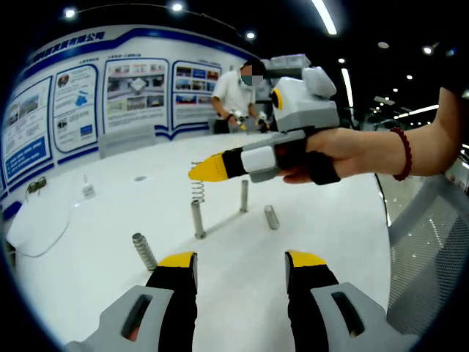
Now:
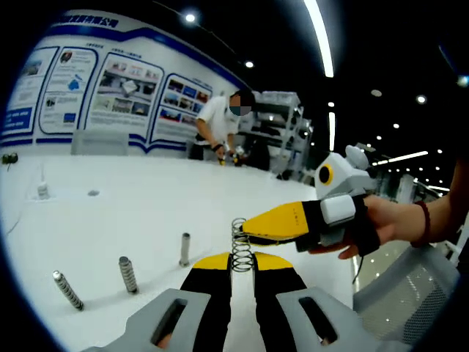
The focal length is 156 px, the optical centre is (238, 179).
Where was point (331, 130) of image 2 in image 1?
[347, 86]
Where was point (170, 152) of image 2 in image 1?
[194, 133]
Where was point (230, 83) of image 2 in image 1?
[237, 57]
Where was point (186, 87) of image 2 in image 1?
[194, 70]
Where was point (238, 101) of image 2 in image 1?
[250, 71]
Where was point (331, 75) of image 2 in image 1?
[335, 32]
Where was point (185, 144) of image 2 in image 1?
[206, 123]
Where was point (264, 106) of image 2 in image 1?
[275, 72]
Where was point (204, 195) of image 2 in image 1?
hidden
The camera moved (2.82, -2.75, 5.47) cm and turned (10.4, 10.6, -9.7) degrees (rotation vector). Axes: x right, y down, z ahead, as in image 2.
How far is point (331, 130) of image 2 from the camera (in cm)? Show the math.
In image 1: (347, 86)
Lens distortion: too large to triangulate
Depth: about 452.3 cm
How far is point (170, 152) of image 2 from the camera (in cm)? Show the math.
In image 1: (194, 133)
Lens distortion: too large to triangulate
Depth: about 231.0 cm
